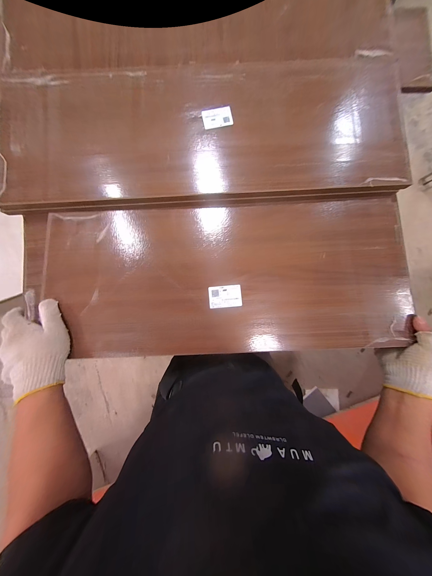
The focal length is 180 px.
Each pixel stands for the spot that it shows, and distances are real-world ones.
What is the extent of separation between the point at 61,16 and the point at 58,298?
59.0 cm

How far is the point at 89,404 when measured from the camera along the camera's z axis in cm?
117.5

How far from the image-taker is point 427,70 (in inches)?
18.91

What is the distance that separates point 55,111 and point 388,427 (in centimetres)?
86.9

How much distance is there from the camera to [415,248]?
113.0 cm

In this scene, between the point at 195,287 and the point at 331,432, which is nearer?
the point at 331,432

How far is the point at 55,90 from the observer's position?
0.376m

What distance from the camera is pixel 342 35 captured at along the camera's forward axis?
38.6cm

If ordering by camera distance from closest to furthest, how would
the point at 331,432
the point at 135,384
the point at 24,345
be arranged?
the point at 331,432, the point at 24,345, the point at 135,384

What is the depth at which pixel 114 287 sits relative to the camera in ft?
1.160

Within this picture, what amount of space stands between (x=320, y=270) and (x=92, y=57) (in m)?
0.646

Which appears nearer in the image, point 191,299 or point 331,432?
point 331,432

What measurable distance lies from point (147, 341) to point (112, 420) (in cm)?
121.4

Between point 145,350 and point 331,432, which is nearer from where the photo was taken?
point 331,432

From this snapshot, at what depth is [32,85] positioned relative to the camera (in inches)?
14.67

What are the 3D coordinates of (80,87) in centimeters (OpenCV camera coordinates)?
(-28.0, -41.5, 38.0)

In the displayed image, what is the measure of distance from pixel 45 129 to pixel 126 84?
19.1cm

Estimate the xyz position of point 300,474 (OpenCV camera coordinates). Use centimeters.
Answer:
(8.0, 17.8, 17.5)

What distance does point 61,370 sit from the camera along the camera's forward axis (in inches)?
11.76

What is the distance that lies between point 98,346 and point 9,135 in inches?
17.96

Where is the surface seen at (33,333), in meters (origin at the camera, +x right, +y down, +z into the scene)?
(-0.291, 0.072, 0.293)

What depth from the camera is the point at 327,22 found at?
387 millimetres

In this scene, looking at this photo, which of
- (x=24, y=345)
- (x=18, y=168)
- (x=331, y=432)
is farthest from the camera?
(x=18, y=168)
